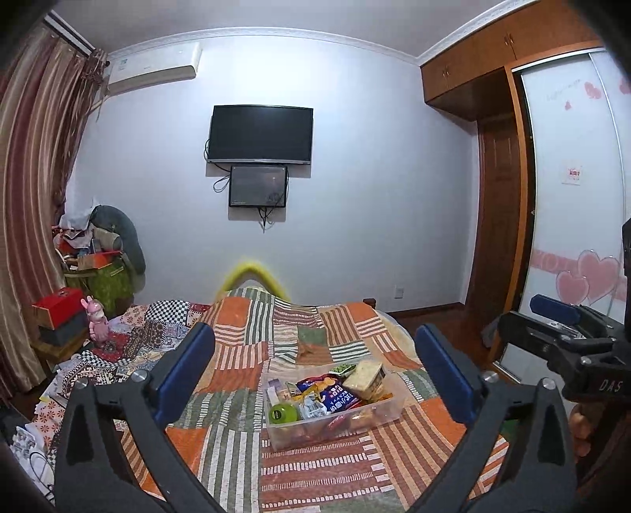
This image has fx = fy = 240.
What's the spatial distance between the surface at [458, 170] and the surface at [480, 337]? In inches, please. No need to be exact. 62
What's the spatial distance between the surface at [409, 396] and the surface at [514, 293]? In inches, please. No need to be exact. 45
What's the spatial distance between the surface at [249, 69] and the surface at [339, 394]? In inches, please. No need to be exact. 81
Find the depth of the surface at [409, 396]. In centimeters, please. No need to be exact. 43
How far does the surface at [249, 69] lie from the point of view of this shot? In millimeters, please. 1411
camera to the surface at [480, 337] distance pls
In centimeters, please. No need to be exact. 167
